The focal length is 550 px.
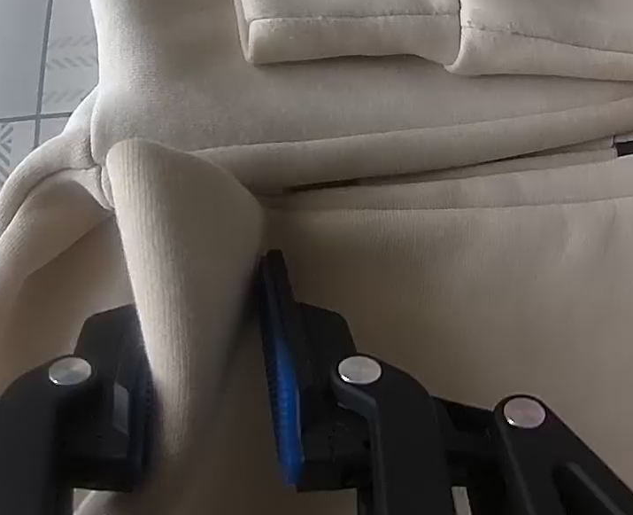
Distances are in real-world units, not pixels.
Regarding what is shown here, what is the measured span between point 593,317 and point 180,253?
0.111 m

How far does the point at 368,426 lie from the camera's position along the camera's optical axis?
0.257 feet

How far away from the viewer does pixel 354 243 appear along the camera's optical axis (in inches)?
5.14

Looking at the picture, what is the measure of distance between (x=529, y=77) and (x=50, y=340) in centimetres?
15.1

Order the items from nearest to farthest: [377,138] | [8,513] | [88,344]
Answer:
[8,513]
[88,344]
[377,138]

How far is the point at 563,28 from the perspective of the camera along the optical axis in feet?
0.484

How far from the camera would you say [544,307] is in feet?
0.446

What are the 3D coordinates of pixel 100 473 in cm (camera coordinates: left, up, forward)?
(3.0, -3.3, 7.2)

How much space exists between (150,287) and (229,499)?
0.177 feet

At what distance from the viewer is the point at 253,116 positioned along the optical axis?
132 millimetres

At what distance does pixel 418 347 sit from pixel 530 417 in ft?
0.165

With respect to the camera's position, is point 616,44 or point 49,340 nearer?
point 49,340

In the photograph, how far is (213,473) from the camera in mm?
111

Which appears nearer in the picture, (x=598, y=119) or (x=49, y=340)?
(x=49, y=340)

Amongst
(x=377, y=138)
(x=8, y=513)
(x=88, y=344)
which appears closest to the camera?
(x=8, y=513)

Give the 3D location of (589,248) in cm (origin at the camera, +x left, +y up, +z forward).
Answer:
(-7.8, -0.1, 14.1)

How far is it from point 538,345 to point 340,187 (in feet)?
0.221

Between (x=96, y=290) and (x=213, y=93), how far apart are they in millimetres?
57

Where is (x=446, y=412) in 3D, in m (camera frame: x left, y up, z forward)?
(-0.021, -0.025, 0.084)

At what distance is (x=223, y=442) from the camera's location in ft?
0.370

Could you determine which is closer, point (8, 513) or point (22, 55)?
point (8, 513)

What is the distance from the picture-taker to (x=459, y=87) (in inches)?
5.76

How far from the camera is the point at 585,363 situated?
0.441ft
